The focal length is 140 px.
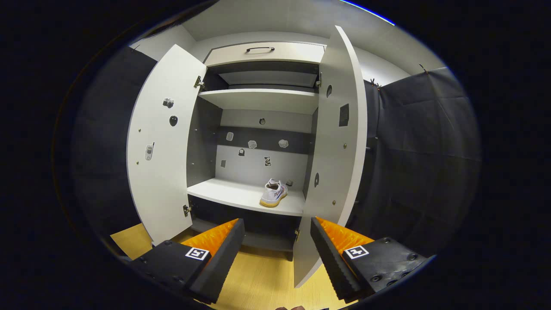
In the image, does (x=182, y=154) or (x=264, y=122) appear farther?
(x=264, y=122)

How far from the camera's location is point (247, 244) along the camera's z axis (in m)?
0.424

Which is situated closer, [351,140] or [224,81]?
[351,140]

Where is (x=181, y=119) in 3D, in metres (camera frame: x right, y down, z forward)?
(-0.328, -0.156, 0.380)

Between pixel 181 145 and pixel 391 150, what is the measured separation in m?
1.209

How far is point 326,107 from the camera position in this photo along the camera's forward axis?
301mm

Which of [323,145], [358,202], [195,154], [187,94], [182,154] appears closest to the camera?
[323,145]

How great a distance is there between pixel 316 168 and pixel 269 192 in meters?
0.192

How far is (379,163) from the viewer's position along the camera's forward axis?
0.835m

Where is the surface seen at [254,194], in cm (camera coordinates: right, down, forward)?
(-9.1, 17.2, 56.1)

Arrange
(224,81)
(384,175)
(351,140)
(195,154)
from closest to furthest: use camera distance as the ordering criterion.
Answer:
1. (351,140)
2. (195,154)
3. (224,81)
4. (384,175)

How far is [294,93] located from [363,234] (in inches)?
48.09

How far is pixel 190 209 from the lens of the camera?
477 millimetres

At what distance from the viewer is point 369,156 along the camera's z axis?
2.917ft

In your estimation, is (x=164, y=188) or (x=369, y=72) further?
(x=369, y=72)

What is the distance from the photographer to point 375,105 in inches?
33.53

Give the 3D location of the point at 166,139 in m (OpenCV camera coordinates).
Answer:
(-0.343, -0.069, 0.328)

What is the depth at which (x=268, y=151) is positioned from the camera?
2.314 feet

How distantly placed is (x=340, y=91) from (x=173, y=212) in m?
0.639

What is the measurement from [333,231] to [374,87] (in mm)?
1368

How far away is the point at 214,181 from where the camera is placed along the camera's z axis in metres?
0.652

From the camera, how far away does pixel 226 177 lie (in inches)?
29.01

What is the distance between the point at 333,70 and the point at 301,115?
44.3cm
